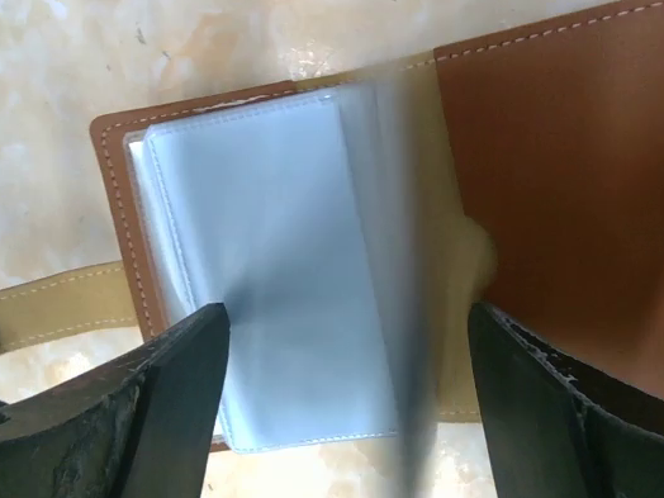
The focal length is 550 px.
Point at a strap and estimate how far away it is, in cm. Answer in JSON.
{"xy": [74, 302], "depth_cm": 15.8}
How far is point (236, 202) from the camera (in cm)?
14.3
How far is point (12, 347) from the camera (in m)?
0.160
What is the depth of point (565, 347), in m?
0.142
